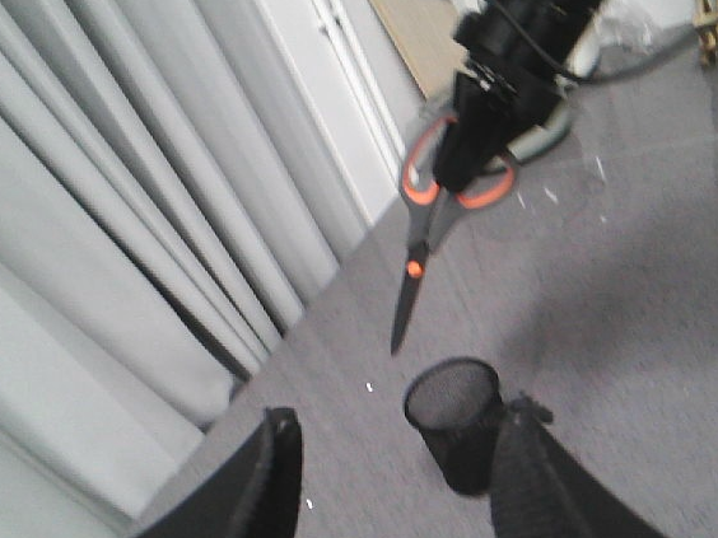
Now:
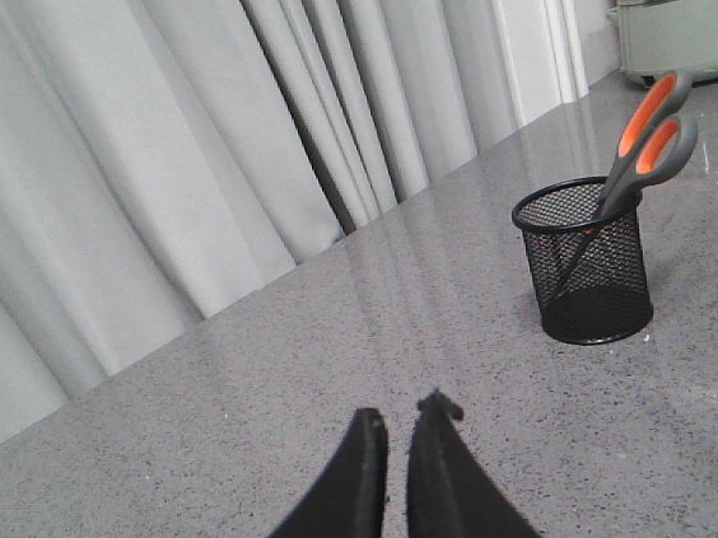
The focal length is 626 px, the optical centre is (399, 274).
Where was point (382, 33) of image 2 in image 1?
[231, 194]
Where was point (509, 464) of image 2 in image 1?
out of view
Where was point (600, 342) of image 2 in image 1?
hidden
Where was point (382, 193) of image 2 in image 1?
[264, 332]
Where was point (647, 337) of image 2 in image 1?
hidden
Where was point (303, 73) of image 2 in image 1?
[169, 259]
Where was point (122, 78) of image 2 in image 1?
[4, 341]
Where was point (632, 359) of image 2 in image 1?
hidden
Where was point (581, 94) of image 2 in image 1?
hidden
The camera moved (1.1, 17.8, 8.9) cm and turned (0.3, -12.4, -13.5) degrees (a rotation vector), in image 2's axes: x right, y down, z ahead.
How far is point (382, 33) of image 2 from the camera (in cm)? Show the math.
Match in image 1: (231, 194)
Lens distortion: small
Without the rotation = (231, 194) rotated by (-0.3, 12.4, 13.5) degrees = (391, 179)
Shift in y = 179 - 33 = 146 px
Pixels from centre = 179 - 274 = -95 px
Depth = (focal length × move down - pixels from centre × move ahead) / shift = (626 × 17.8 - (-95) × 8.9) / 146 = (11142.8 - (-845.5)) / 146 = 11988.3 / 146 = 82.1 cm
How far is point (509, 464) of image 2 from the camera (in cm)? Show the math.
Match in image 1: out of view, so can't triangulate
Depth ≈ 36.9 cm
